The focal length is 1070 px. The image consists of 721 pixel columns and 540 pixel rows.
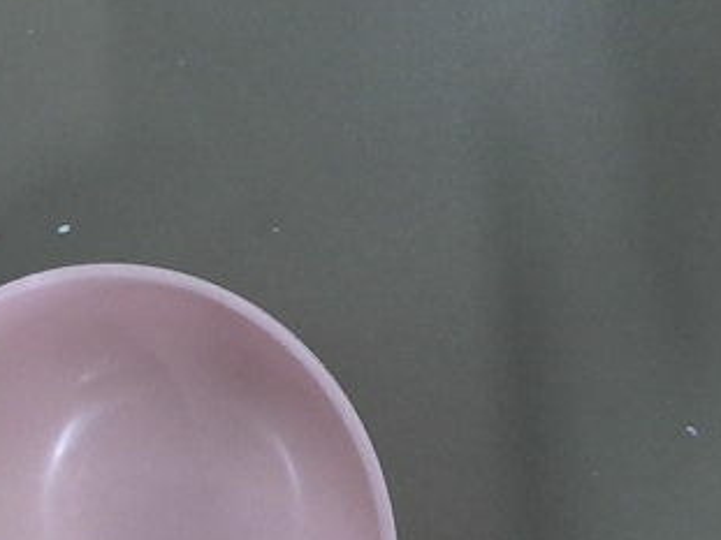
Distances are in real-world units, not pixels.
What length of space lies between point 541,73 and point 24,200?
15.3 cm

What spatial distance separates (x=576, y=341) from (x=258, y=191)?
0.319 ft

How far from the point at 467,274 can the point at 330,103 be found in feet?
0.20

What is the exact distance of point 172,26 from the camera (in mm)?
308

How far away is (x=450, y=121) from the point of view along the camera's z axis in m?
0.30

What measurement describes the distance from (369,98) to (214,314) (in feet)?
0.26

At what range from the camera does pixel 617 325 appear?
0.952ft

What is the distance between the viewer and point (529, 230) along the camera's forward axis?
11.56 inches

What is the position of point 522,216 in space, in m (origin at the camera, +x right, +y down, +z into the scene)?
(0.045, -0.015, 0.294)

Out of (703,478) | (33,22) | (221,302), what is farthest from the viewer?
(33,22)

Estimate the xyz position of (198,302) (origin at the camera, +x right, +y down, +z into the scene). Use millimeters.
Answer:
(-39, 8, 258)

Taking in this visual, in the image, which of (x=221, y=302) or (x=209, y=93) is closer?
(x=221, y=302)

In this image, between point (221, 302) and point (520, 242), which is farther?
point (520, 242)

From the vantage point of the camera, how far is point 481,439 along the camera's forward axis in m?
0.29

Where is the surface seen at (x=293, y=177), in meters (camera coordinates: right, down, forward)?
(-0.019, -0.026, 0.303)

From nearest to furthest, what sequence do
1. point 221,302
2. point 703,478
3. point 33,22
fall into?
point 221,302 < point 703,478 < point 33,22

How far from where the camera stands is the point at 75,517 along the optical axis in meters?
0.30

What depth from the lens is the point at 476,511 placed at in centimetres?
29.5

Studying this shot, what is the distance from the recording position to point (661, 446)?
288 millimetres

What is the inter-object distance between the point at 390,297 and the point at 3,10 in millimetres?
144

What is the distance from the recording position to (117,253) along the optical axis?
31.0 centimetres

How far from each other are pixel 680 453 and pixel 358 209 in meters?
0.11

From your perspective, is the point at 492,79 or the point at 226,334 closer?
the point at 226,334
